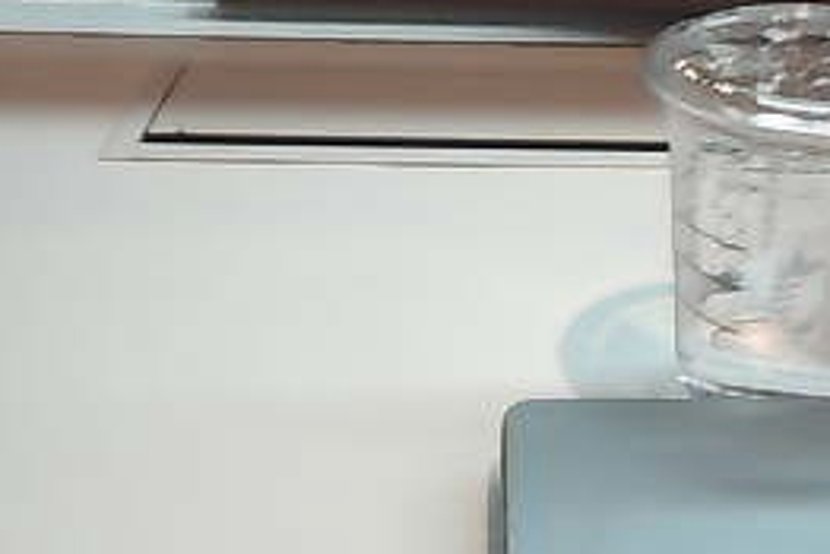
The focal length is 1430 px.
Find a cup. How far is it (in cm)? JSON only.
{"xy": [825, 121], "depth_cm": 35.3}
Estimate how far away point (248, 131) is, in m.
0.616
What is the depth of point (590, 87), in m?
0.673
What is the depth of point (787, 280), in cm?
38.1
